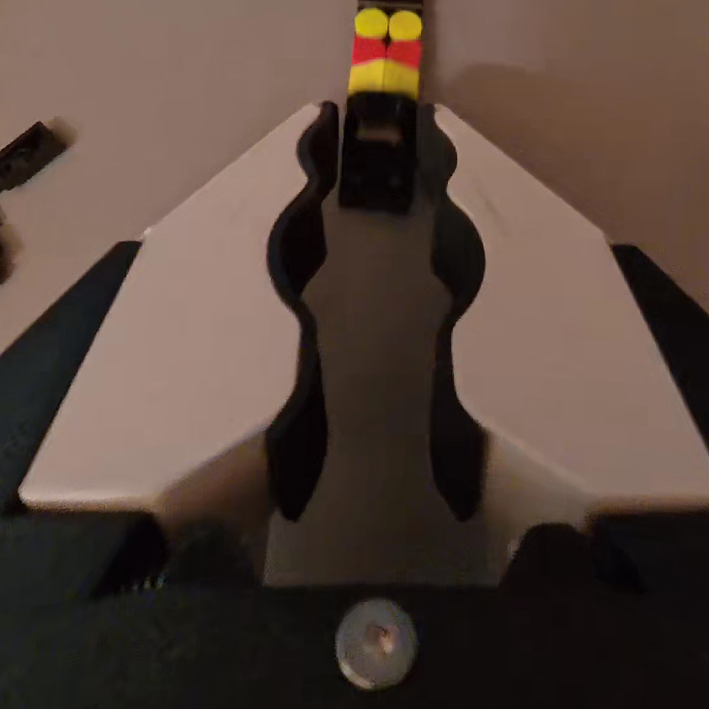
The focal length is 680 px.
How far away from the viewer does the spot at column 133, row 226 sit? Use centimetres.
Roughly 15.8 centimetres from the viewpoint.
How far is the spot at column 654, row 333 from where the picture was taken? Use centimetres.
About 8.2 centimetres.
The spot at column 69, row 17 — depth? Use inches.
6.3 inches from the camera.
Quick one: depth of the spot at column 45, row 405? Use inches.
Its depth is about 3.1 inches.
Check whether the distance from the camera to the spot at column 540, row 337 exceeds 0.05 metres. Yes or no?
yes
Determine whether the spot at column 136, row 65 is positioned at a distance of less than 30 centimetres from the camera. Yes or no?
yes
